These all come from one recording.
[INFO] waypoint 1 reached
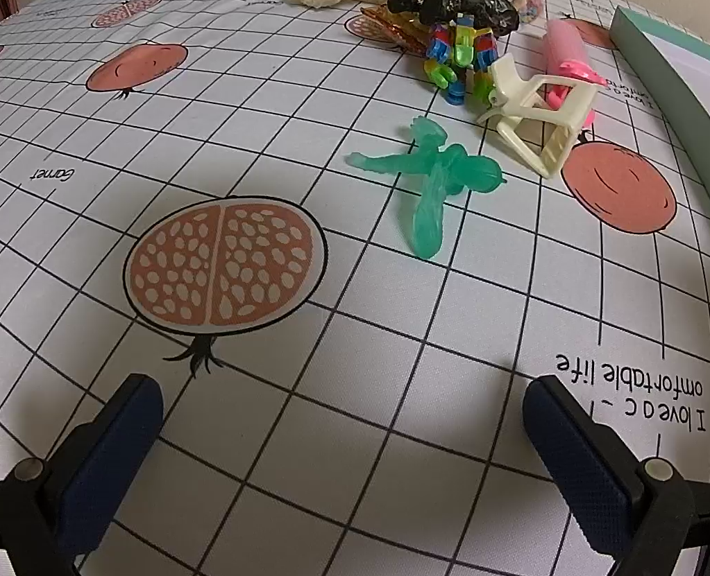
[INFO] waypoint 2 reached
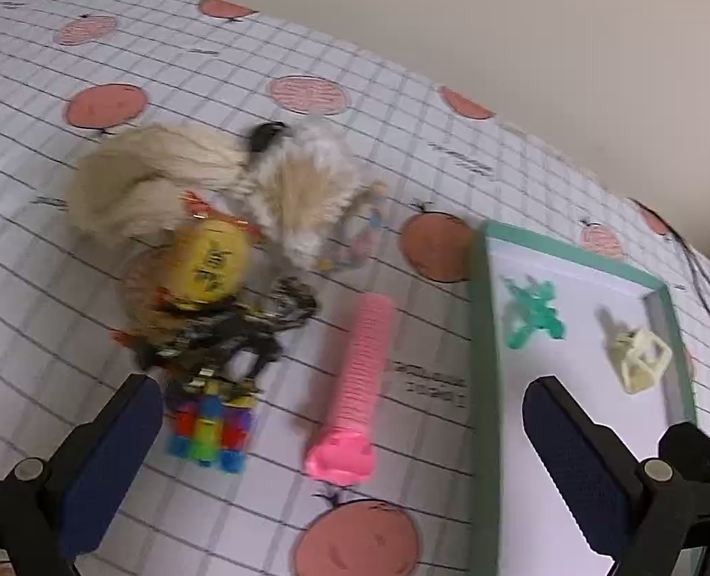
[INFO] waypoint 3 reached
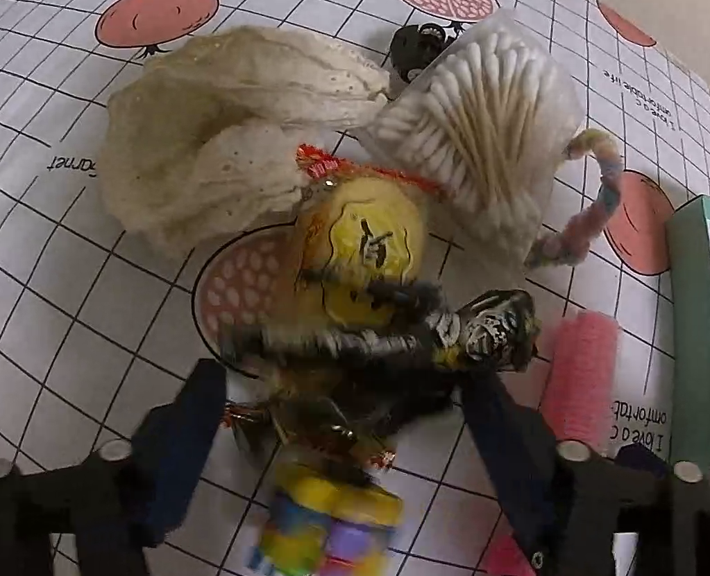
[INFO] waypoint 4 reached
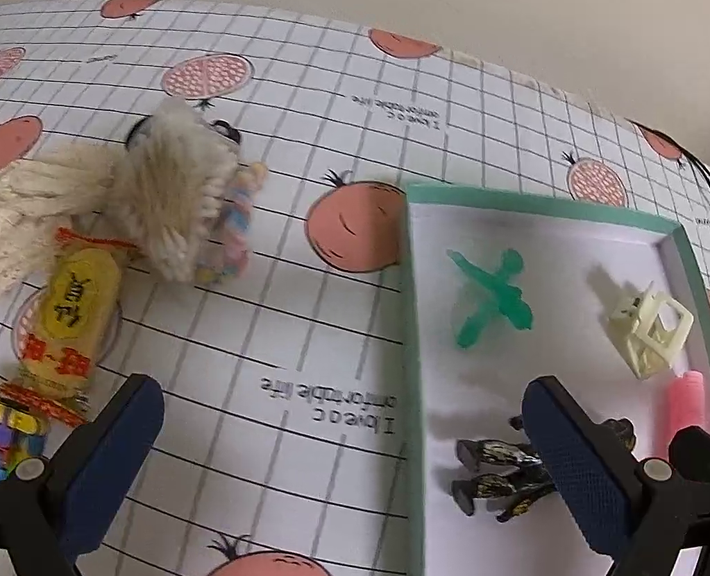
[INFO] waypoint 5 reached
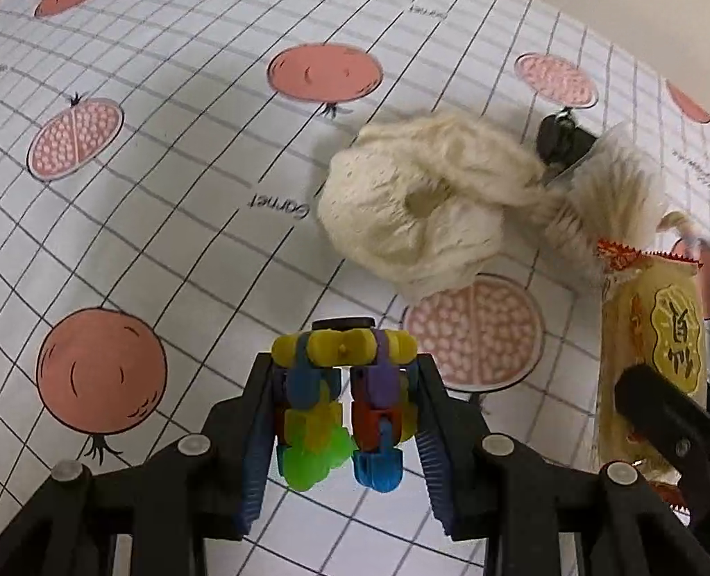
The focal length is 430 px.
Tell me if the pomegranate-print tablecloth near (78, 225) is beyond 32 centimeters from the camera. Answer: no
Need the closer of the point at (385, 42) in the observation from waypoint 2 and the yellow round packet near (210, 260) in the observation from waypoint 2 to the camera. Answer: It's the yellow round packet near (210, 260) in the observation from waypoint 2.
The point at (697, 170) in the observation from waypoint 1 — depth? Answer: Roughly 17.9 centimeters.
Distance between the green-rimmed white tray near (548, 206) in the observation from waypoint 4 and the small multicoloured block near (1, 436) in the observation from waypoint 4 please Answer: Roughly 32.8 centimeters.
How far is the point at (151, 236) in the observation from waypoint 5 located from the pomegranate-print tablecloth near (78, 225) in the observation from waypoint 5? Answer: Close to 4.7 centimeters.
